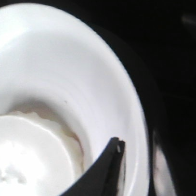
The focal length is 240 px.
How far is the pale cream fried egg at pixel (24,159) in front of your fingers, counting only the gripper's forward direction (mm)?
Approx. 49 mm.
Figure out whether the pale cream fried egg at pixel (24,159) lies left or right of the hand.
Should be left.
